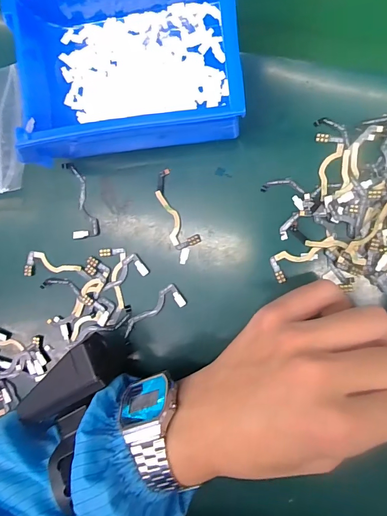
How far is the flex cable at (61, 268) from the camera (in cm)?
26.1
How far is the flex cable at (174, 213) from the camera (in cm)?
24.9
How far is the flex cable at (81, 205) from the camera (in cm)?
25.8
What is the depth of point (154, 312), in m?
0.252
